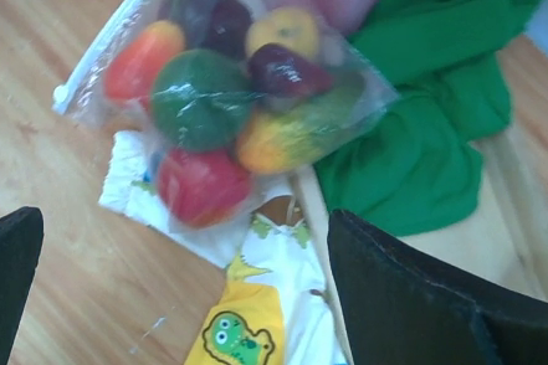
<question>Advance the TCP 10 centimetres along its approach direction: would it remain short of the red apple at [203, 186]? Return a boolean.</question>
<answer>True</answer>
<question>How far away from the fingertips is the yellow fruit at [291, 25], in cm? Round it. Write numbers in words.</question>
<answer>Twenty-nine centimetres.</answer>
